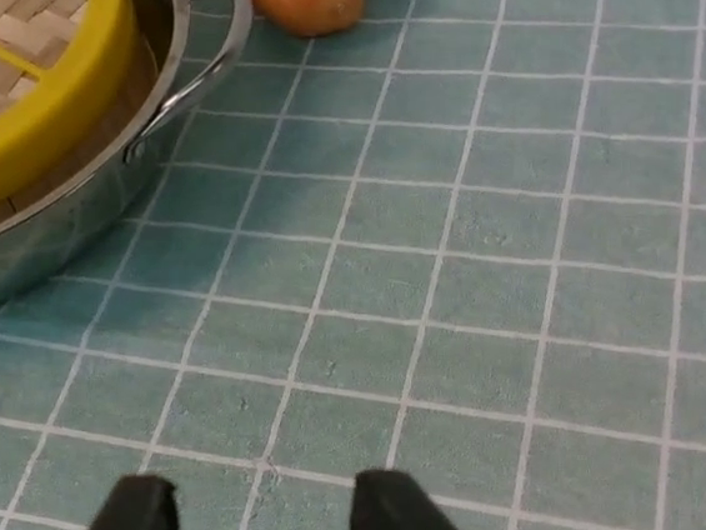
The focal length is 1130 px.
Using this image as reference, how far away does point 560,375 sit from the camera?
45.1 cm

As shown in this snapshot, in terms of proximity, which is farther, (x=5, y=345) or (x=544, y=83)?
(x=544, y=83)

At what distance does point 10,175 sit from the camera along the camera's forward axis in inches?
18.31

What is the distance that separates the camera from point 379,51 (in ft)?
1.931

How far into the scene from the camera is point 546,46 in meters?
0.572

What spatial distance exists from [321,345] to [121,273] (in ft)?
0.350

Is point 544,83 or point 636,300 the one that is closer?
point 636,300

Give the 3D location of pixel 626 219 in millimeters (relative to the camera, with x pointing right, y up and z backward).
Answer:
(114, 19, -496)

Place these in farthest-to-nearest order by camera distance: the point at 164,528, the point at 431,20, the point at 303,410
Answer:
the point at 431,20, the point at 303,410, the point at 164,528

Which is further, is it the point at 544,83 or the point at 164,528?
the point at 544,83

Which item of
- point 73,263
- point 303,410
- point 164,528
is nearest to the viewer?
point 164,528

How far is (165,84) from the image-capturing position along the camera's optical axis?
0.486 m

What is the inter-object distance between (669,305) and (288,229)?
0.543 ft

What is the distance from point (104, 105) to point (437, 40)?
0.605 ft

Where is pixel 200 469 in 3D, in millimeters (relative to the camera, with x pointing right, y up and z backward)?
(-60, -81, -444)

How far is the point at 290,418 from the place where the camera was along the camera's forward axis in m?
0.454

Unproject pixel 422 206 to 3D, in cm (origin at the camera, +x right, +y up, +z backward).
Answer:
(3.1, 2.6, -51.8)

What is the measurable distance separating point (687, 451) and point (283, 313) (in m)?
0.169

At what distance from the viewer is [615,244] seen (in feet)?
1.604

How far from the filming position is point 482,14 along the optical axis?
59.4cm

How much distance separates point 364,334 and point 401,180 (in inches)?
3.50

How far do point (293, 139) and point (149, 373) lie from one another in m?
0.147

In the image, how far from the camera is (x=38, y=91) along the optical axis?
472 mm
